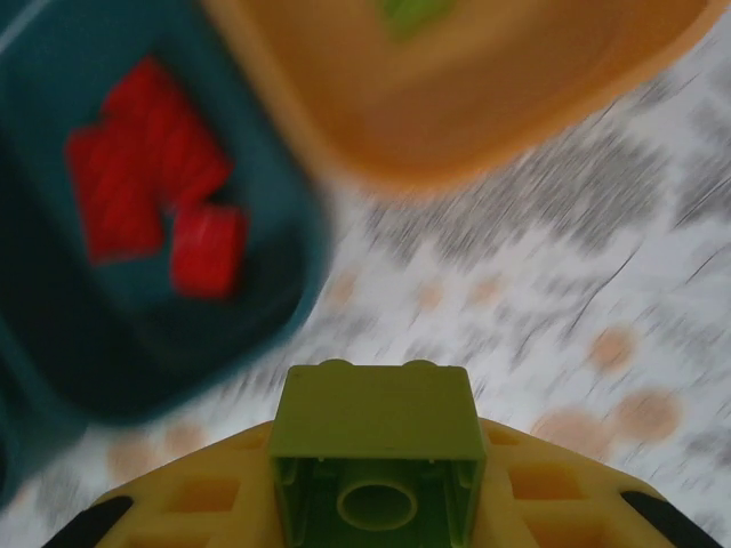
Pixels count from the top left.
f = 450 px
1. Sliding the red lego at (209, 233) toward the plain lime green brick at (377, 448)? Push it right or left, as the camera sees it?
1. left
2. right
2. right
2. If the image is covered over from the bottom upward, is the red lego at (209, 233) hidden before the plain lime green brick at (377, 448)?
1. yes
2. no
2. no
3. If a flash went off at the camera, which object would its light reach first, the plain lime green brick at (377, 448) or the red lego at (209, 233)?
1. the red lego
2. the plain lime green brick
2. the plain lime green brick
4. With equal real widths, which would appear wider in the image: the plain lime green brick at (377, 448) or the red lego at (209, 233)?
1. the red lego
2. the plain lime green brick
2. the plain lime green brick
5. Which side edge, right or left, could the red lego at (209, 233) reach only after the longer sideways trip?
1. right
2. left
1. right
